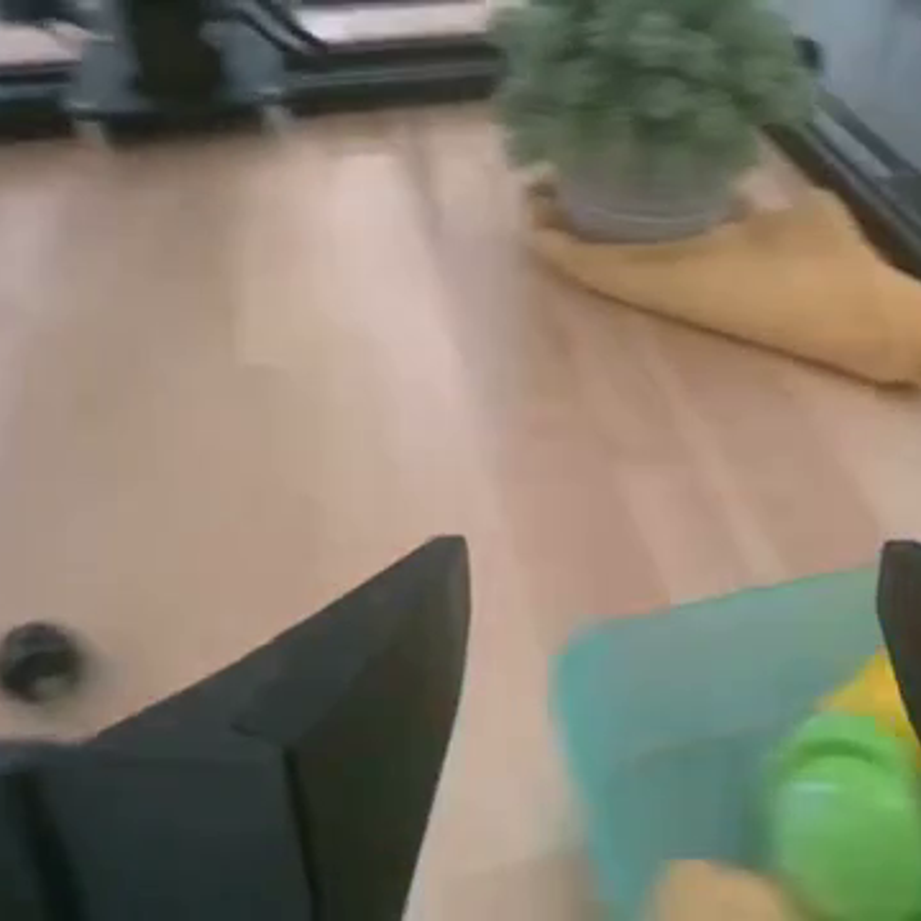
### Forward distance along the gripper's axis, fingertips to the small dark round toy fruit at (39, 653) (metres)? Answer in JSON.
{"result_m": 0.116}

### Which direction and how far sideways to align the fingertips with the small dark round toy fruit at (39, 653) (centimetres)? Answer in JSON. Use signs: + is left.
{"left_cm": 17.7}

